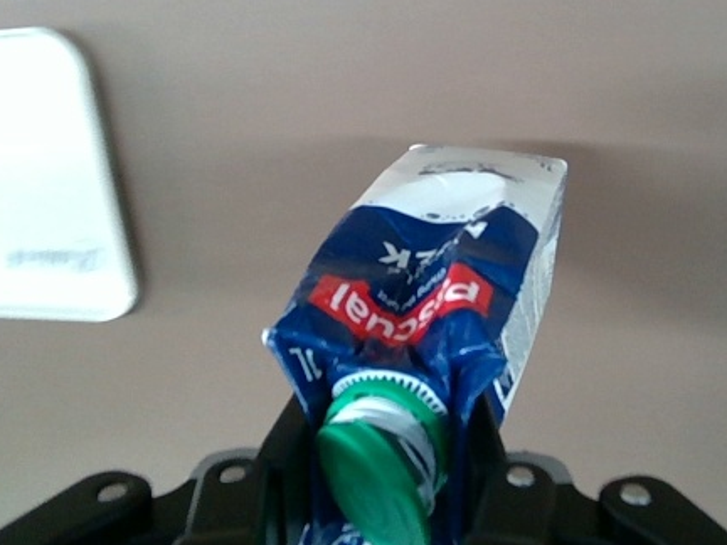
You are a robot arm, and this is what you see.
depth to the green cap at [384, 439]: 12.6 cm
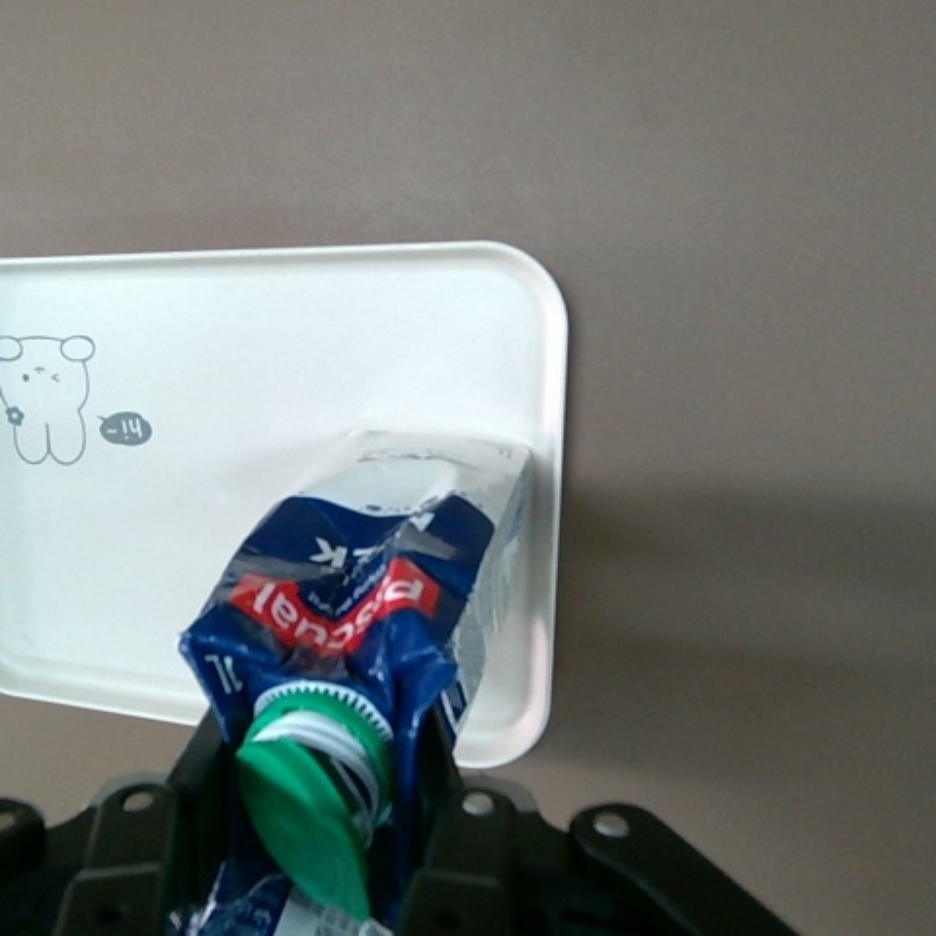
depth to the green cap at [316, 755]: 12.5 cm
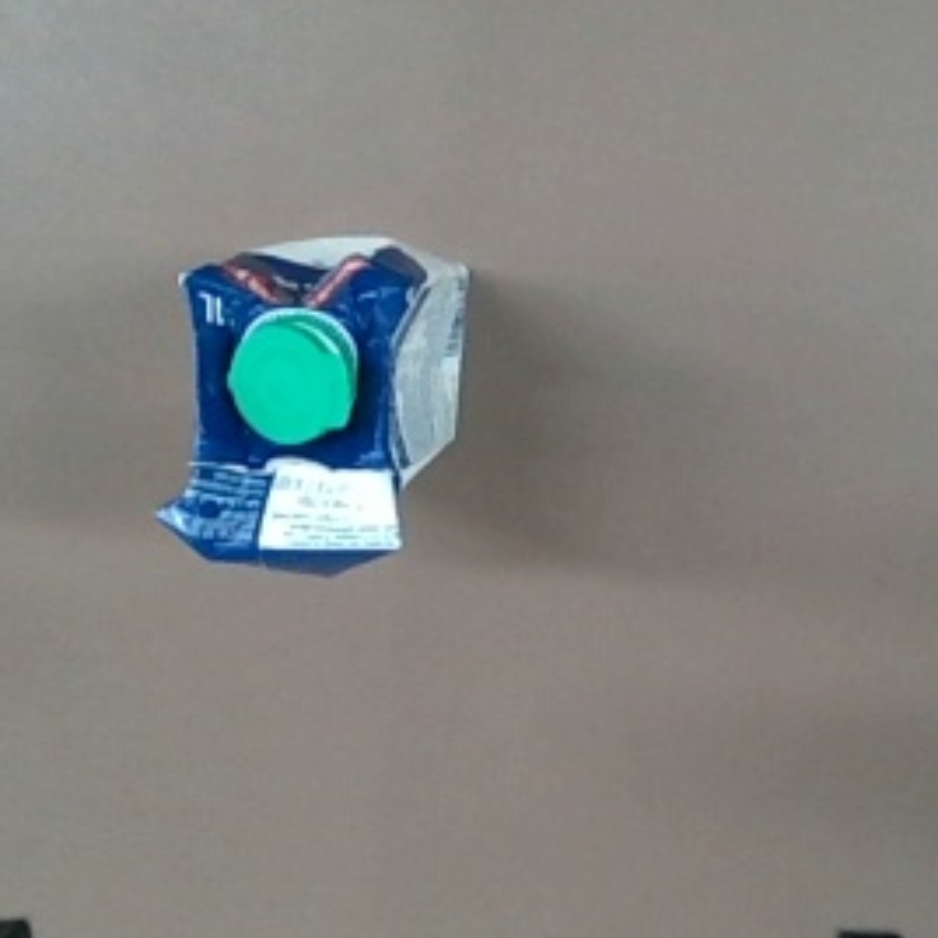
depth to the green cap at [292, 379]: 33.7 cm
